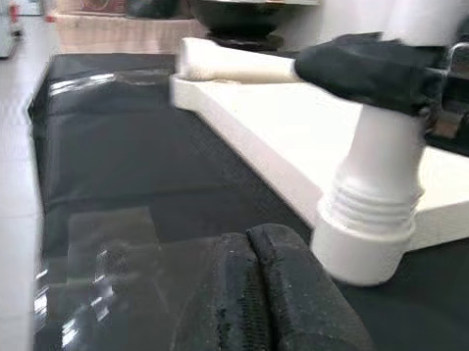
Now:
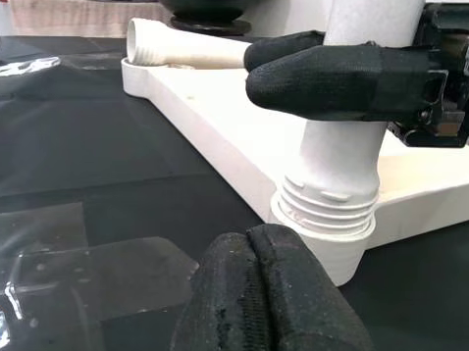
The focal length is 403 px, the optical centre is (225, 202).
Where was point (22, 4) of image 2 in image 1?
[67, 24]
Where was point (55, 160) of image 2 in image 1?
[120, 168]
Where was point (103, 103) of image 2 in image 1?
[155, 116]
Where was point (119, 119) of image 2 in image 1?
[171, 130]
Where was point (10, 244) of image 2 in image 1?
[93, 240]
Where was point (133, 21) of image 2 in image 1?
[184, 40]
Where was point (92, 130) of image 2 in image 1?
[149, 141]
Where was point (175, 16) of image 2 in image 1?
[211, 32]
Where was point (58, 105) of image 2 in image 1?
[115, 118]
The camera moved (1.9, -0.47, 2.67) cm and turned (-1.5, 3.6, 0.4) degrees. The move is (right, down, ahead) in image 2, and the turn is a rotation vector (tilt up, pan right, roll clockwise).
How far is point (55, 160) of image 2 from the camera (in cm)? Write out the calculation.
Same point in image 1: (120, 168)
Lens distortion: small
With the camera's turn undone = (120, 168) rotated by (1.5, -3.6, -0.4) degrees = (92, 157)
Shift in x = 92 − 55 = 37 px
Pixels from centre = 92 − 225 = -133 px
Depth = (focal length × move right − pixels from centre × move ahead) / shift = (403 × 1.9 − (-133) × 2.67) / 37 = (765.7 − (-355.11)) / 37 = 1120.81 / 37 = 30.3 cm
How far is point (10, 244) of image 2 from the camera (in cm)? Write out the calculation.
Same point in image 1: (93, 240)
Lens distortion: small
With the camera's turn undone = (93, 240) rotated by (1.5, -3.6, -0.4) degrees = (65, 231)
Shift in x = 65 − 10 = 55 px
Pixels from centre = 65 − 225 = -160 px
Depth = (focal length × move right − pixels from centre × move ahead) / shift = (403 × 1.9 − (-160) × 2.67) / 55 = (765.7 − (-427.2)) / 55 = 1192.9 / 55 = 21.7 cm
